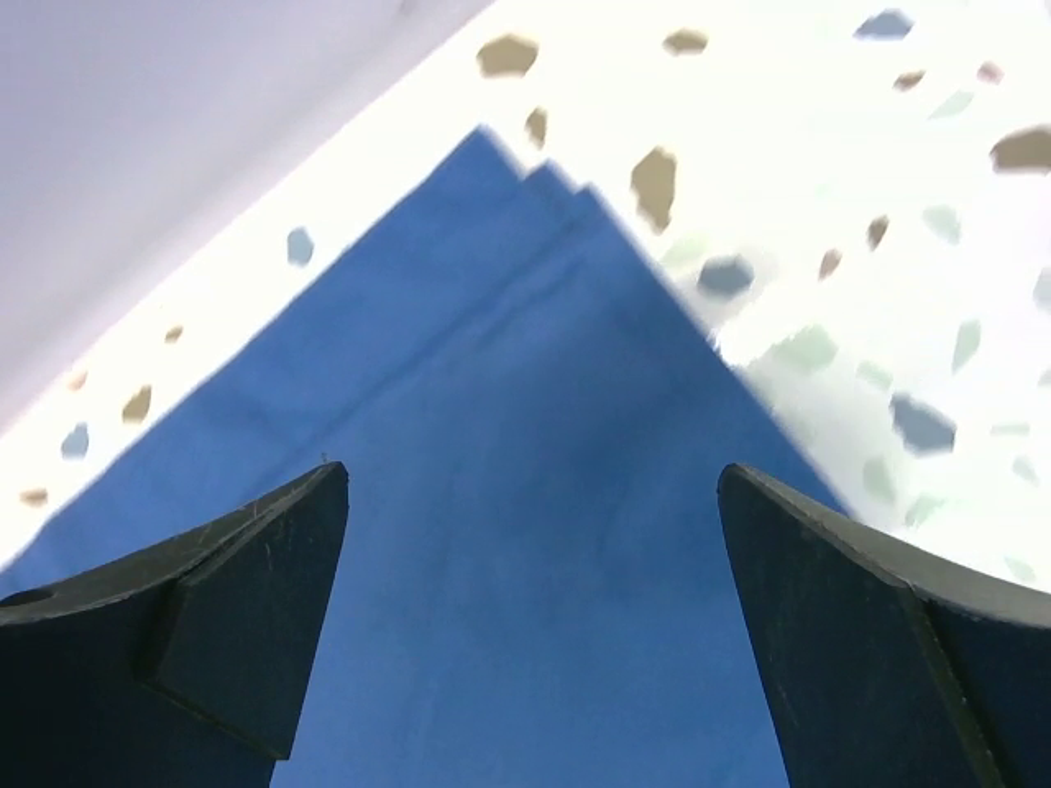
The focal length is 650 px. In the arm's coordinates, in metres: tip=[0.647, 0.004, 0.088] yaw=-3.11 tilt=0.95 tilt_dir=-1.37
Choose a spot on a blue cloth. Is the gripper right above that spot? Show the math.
Blue cloth: at (534, 627)
Where the gripper would land: (580, 468)
Offset right in the image ≈ -0.016 m
Offset up in the image ≈ -0.054 m
Image right, in the arm's axes = (cos(yaw), sin(yaw)) = (cos(-3.11), sin(-3.11)) = (-1.000, -0.032)
Image up, in the arm's axes = (-sin(yaw), cos(yaw)) = (0.032, -1.000)
Move = offset right · image right + offset up · image up = -0.016 · (-1.000, -0.032) + (-0.054) · (0.032, -1.000) = (0.014, 0.055) m
Target = tip + move = (0.647, 0.004) + (0.014, 0.055) = (0.661, 0.059) m
Distance to move = √(0.014² + 0.055²) = 0.057 m
Lined up (within 0.02 m)? 0.057 ≥ 0.02, so no
